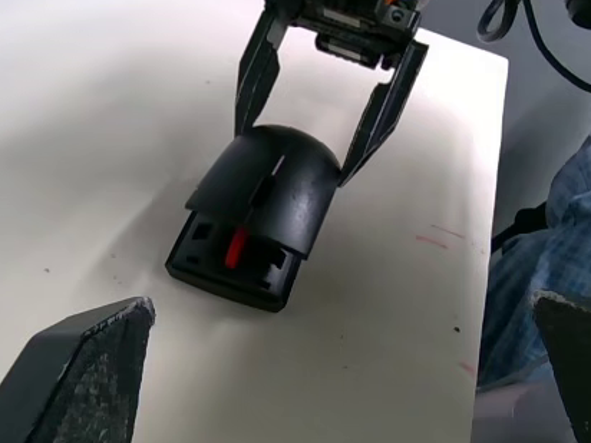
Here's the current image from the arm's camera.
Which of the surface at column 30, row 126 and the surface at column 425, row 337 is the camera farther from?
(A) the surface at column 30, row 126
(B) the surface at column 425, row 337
A
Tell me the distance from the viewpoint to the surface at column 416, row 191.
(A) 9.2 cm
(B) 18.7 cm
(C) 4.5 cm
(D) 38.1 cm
D
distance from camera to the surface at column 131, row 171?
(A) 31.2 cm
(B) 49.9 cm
A
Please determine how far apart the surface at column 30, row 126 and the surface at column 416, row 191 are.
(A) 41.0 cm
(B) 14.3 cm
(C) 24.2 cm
C
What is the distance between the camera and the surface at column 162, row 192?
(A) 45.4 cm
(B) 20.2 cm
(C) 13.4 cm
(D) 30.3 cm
D
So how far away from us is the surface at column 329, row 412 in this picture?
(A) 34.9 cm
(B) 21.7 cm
B
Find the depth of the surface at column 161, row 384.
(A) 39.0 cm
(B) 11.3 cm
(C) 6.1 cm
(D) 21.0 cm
D
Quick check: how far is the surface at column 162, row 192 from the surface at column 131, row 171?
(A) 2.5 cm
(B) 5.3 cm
A
